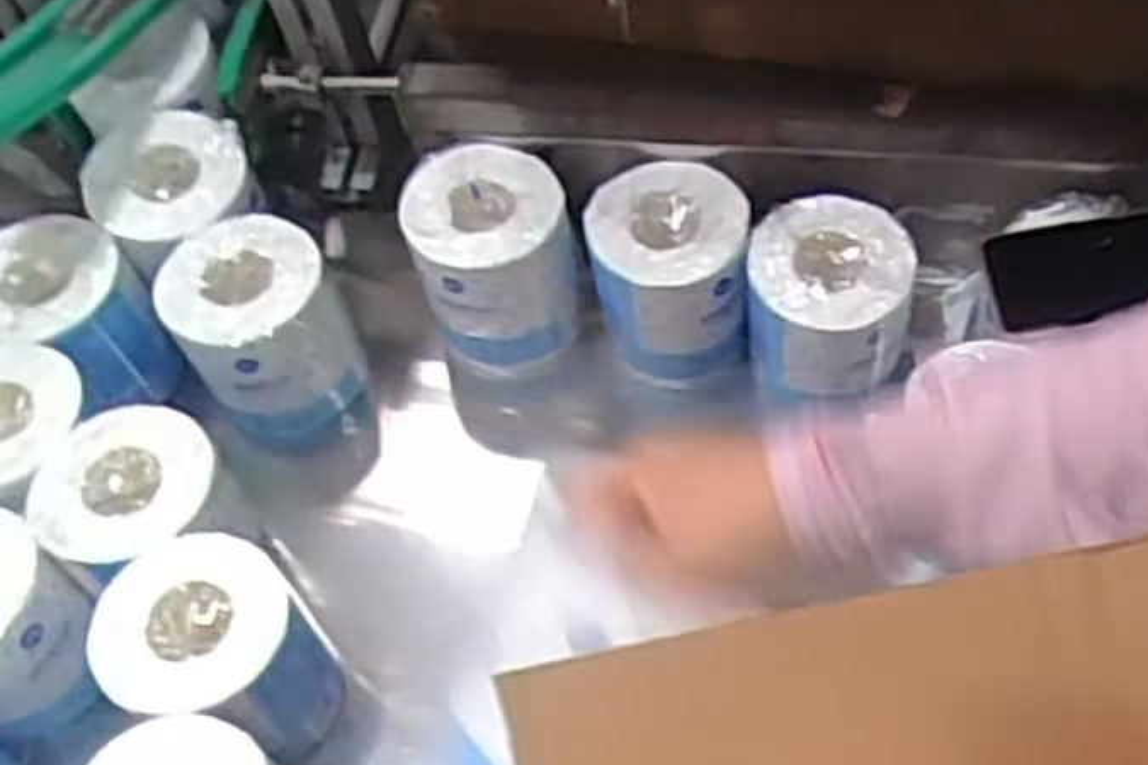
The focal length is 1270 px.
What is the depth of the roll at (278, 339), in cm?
85.1
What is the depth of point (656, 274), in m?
0.797
